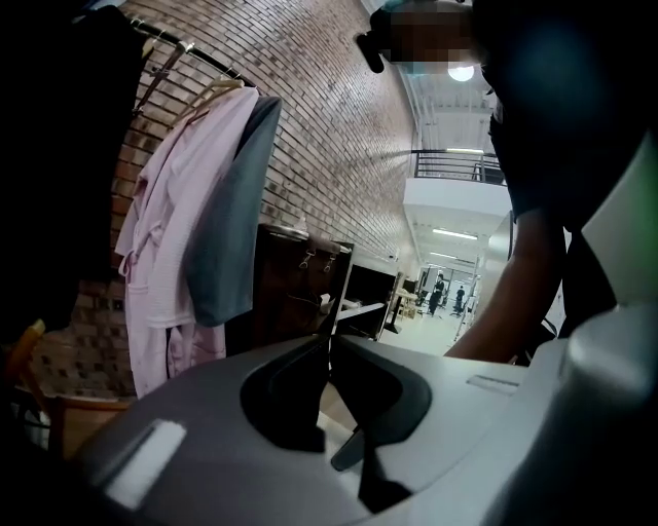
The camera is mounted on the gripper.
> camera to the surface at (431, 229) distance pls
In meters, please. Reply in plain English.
Roughly 3.88 m from the viewpoint.
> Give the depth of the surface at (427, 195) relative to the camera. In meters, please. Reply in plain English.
Roughly 2.64 m.
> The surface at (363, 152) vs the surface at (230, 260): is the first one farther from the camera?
yes
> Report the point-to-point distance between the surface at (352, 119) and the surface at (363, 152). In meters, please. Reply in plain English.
Somewhere around 0.35 m.
